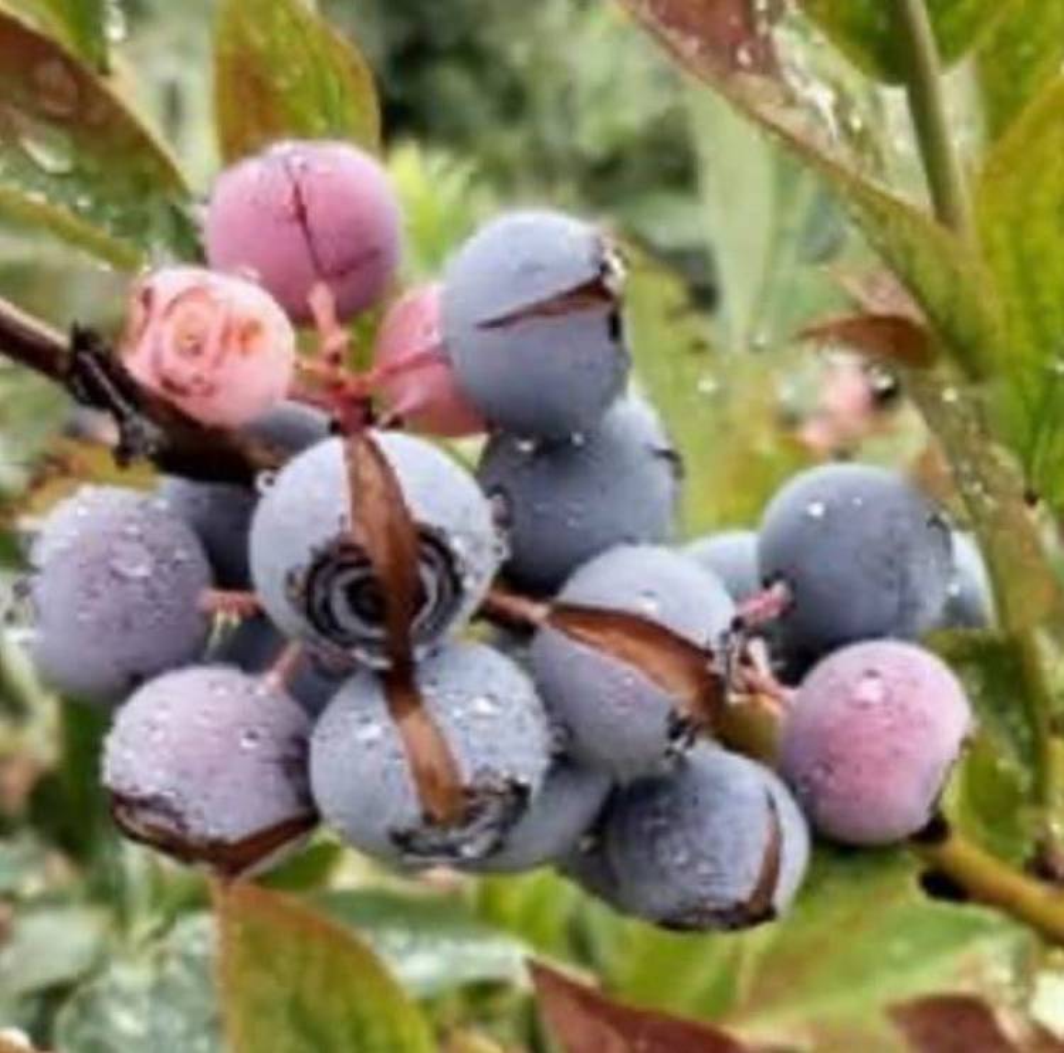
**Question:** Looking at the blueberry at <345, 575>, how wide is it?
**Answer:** 1.4 centimeters

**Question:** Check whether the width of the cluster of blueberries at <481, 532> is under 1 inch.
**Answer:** nope

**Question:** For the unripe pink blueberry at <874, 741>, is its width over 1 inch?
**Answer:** nope

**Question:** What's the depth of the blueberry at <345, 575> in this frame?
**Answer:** 30.0 centimeters

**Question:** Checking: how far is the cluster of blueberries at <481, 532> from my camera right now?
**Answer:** 30.1 centimeters

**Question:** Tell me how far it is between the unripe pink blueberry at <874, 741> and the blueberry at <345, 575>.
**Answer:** 4.2 centimeters

